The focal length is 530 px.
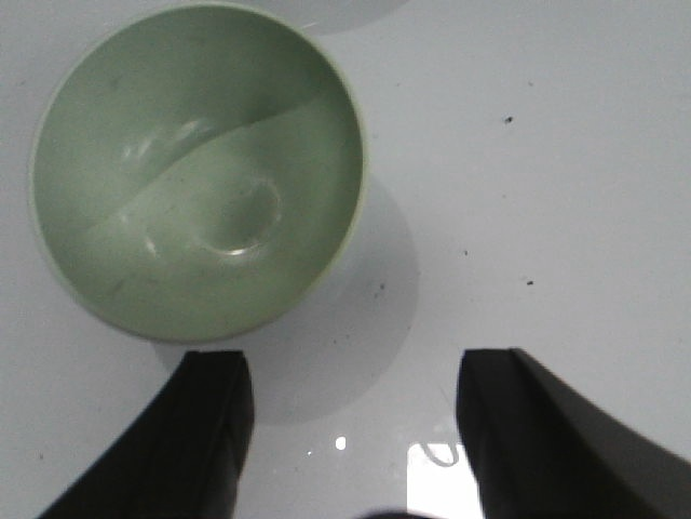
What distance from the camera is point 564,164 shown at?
0.270m

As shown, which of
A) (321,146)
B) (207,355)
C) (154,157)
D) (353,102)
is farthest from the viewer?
(154,157)

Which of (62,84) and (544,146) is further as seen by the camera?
(544,146)

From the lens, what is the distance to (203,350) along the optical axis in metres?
0.261

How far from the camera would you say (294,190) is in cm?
26.5

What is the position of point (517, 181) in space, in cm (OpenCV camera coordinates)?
(8.9, -3.3, 27.0)

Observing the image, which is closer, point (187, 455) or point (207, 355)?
point (187, 455)

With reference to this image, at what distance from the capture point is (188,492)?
7.7cm

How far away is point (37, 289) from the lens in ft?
0.879

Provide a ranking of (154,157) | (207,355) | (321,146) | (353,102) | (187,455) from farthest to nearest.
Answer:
(154,157) → (321,146) → (353,102) → (207,355) → (187,455)

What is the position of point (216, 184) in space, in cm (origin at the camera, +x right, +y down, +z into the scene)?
(-6.5, -3.2, 27.4)

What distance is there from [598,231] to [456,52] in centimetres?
11.7

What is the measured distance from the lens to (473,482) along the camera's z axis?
0.245m

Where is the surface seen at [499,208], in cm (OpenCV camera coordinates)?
(7.9, -2.0, 26.8)

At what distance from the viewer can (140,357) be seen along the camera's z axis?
26.1 centimetres

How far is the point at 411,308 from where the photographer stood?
26.1cm

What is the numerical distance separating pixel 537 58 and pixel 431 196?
9.3 centimetres

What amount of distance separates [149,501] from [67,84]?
0.208 metres

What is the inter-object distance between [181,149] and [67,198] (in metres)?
0.064

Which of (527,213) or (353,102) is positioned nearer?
(353,102)

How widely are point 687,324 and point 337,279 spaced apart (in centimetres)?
16.8

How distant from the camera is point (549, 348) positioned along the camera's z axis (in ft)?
0.839

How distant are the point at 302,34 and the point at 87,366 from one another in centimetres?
18.6
